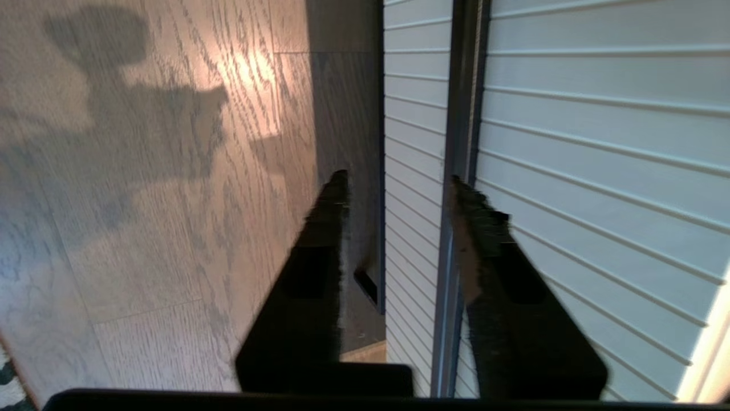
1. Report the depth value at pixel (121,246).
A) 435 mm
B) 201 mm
A)
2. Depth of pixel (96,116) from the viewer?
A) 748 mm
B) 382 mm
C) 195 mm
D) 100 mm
B)
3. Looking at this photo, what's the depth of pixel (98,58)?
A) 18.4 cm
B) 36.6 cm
B)
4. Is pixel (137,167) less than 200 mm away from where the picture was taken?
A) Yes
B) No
B)
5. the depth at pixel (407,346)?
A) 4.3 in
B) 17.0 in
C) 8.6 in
B)
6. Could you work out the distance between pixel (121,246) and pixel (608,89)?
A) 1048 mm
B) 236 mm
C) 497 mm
C)
